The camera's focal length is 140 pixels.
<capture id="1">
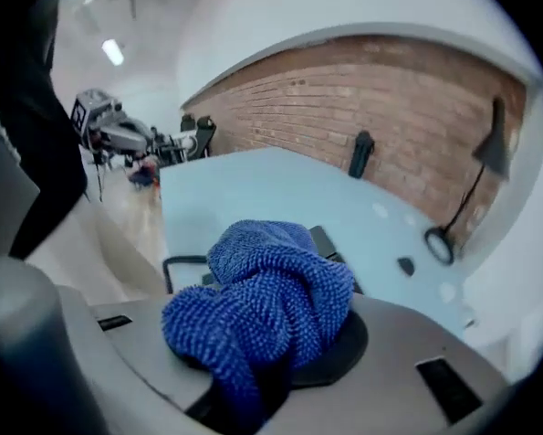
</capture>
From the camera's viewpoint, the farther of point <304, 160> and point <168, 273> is point <304, 160>.
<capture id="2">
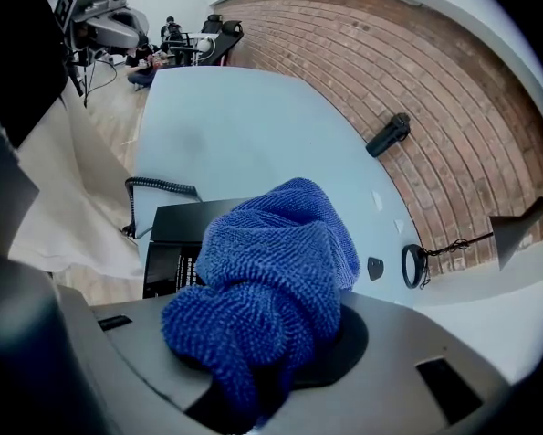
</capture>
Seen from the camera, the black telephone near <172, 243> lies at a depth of 13 centimetres.
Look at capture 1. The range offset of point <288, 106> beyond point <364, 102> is 31 centimetres.
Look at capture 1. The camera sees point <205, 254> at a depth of 25 centimetres.
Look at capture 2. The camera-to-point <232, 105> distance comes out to 31 centimetres.
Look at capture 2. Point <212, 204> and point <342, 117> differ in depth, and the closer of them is point <212, 204>.
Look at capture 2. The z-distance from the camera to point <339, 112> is 55 centimetres.
